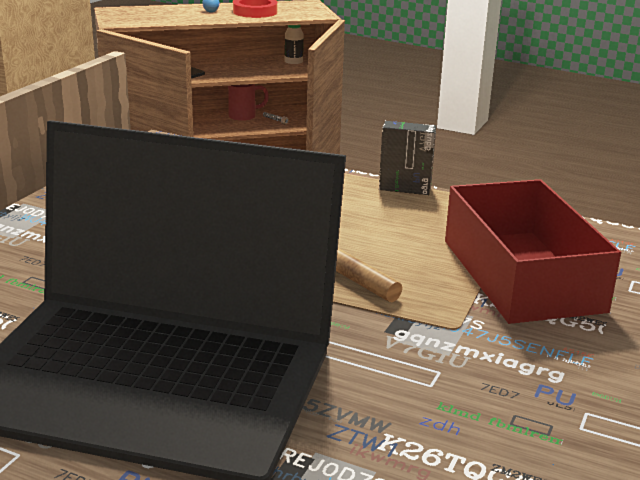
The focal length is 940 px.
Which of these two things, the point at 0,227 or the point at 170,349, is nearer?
the point at 170,349

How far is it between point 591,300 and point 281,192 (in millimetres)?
368

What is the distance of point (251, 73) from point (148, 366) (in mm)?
1423

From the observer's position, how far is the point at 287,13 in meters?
2.216

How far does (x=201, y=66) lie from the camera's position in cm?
227.9

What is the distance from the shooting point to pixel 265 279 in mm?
957

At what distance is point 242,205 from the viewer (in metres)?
0.946

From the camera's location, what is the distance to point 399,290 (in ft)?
3.456

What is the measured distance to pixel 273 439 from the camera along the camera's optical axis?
82.1cm

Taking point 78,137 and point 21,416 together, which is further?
point 78,137

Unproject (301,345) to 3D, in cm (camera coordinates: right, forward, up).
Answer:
(-1.9, 95.4, -10.7)

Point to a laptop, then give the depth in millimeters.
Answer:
(176, 300), 986 millimeters

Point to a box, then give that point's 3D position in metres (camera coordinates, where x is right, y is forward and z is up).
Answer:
(407, 157), at (0.121, 1.301, 0.114)

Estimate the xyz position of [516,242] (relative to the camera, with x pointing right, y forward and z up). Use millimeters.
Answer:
(249, 1189, -3)

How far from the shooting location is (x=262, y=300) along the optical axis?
96.3cm

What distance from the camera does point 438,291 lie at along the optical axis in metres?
1.079

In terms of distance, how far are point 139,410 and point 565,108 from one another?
321.2 cm

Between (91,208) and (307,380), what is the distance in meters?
0.296

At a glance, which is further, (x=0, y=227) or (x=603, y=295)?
(x=0, y=227)
